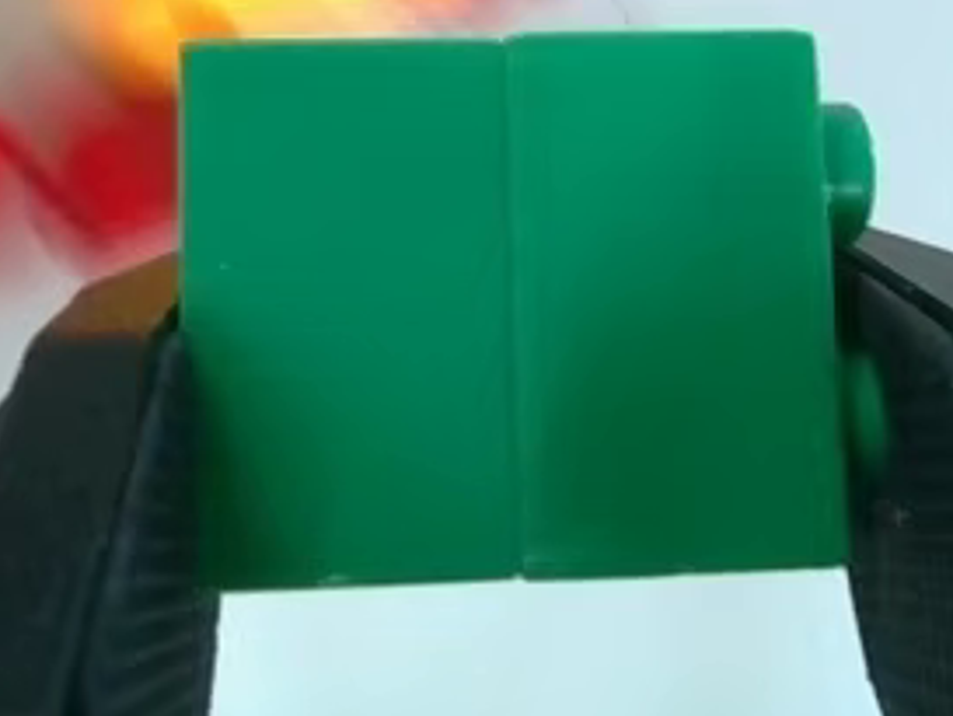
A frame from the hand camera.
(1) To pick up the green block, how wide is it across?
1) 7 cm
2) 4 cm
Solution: 2
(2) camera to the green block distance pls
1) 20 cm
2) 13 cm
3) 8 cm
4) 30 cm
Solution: 3
